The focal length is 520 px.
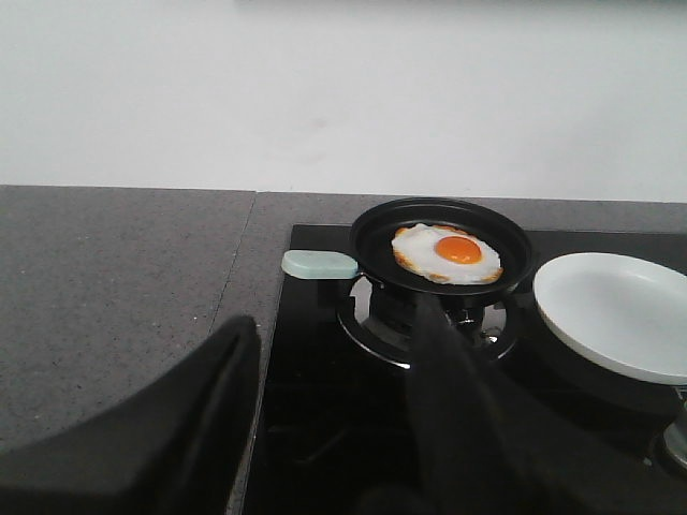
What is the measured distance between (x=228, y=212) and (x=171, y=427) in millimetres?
645

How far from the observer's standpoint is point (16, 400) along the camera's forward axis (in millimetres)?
423

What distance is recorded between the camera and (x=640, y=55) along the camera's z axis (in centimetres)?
65.9

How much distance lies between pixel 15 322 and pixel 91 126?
1.010ft

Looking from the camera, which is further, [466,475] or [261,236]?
[261,236]

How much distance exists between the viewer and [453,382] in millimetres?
98

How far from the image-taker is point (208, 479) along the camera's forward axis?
0.084 meters

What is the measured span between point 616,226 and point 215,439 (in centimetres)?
72.1

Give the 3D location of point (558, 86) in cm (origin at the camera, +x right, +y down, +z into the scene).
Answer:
(27.4, -18.9, 67.9)

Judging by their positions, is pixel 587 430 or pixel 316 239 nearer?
pixel 587 430

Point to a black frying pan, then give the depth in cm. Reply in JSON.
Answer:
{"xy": [389, 262], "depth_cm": 47.6}

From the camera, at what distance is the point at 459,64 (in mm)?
666

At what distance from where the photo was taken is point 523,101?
27.14 inches

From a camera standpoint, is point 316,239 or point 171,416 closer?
point 171,416

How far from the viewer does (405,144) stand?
72.2 centimetres

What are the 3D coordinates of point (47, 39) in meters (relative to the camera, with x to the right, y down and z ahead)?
(-0.363, -0.238, 0.649)

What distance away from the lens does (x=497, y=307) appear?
519mm

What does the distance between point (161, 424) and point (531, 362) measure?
1.478 ft
